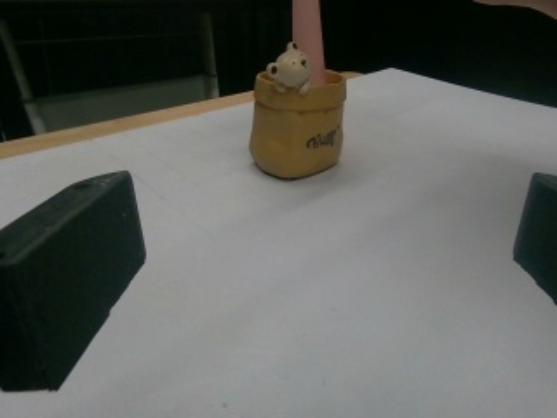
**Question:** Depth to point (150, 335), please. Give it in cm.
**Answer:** 18.9 centimetres

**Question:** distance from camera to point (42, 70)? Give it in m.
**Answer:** 1.471 metres

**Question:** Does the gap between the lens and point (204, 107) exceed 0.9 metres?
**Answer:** no

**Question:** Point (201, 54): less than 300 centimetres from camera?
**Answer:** yes

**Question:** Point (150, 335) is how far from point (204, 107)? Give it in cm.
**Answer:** 40.4 centimetres

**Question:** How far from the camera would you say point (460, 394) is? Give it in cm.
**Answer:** 15.9 centimetres

